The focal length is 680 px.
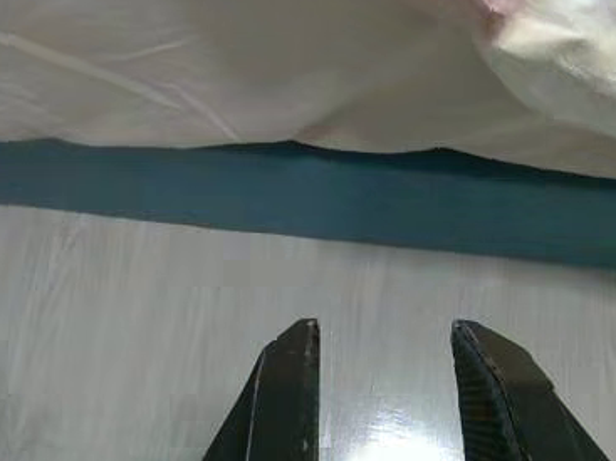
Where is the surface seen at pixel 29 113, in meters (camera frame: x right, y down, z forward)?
(-0.238, -0.100, 0.591)

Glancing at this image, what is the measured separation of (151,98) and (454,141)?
0.778ft

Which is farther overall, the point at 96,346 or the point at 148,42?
the point at 96,346

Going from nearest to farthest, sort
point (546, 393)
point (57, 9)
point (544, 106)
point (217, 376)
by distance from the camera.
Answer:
point (546, 393), point (544, 106), point (57, 9), point (217, 376)

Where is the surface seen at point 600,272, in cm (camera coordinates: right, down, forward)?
(32.0, 4.6, 73.1)

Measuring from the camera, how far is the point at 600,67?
1.114 feet

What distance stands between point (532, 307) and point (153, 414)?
410 millimetres

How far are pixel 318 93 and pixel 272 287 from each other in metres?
0.286

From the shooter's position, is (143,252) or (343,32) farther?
(143,252)

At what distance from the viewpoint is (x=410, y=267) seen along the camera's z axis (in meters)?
0.734

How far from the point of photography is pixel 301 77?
483 millimetres

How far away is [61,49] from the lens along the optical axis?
0.505 m

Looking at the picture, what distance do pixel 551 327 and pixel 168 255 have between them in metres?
0.420

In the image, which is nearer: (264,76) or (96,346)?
(264,76)

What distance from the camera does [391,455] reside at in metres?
0.658

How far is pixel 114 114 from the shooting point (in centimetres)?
57.0

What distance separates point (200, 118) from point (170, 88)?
0.131 ft

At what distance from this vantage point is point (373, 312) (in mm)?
715

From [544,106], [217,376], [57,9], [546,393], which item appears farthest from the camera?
[217,376]

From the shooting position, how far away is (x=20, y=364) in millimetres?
711

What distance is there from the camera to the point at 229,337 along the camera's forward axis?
27.89 inches

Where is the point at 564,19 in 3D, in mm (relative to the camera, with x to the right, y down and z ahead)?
(126, -103, 329)

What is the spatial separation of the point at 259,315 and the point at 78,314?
195mm
